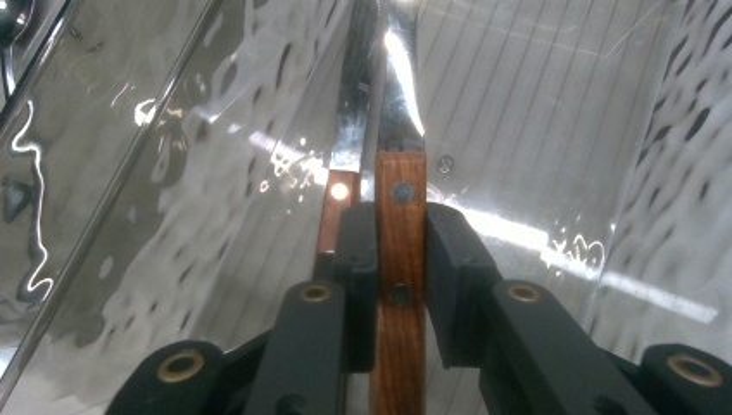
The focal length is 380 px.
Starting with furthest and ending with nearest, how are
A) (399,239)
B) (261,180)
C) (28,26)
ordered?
(28,26)
(261,180)
(399,239)

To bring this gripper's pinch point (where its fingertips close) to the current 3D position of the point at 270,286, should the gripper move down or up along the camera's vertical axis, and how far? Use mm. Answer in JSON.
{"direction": "down", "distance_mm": 25}

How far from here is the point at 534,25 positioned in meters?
0.177

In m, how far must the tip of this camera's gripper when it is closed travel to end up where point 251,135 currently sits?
0.072

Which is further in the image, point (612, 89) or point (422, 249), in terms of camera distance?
point (612, 89)

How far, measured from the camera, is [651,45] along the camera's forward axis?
17.0cm

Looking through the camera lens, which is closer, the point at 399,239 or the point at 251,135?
the point at 399,239

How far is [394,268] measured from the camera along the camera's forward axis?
8.8 centimetres

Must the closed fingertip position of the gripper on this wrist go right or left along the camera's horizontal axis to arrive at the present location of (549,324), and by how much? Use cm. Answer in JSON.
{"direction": "right", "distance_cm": 2.0}

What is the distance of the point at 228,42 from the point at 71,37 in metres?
0.045

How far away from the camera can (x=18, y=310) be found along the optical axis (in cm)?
15.2

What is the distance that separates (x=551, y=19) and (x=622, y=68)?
3.9 cm

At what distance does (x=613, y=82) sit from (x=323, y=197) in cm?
14.1

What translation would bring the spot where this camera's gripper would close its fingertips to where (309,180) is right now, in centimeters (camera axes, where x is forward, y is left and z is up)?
(5.6, 3.4, 2.1)

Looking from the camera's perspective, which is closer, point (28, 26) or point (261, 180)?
point (261, 180)

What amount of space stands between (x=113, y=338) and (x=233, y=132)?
2.95 inches

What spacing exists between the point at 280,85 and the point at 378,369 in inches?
4.52

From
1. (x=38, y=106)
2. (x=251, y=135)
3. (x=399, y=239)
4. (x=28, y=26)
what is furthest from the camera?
(x=28, y=26)

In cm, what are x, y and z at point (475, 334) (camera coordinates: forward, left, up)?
(7.2, -2.1, -2.4)

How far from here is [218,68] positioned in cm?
11.3

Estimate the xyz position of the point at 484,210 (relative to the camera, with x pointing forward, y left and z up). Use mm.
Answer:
(161, -51, -1)

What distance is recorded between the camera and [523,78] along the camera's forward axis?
0.172 metres

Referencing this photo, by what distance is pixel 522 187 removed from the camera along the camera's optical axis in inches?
6.38

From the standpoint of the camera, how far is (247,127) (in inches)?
5.54

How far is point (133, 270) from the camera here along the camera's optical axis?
109 millimetres

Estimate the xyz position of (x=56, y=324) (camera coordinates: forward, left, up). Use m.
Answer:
(0.089, 0.074, -0.028)

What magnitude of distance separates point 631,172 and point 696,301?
7.6 cm
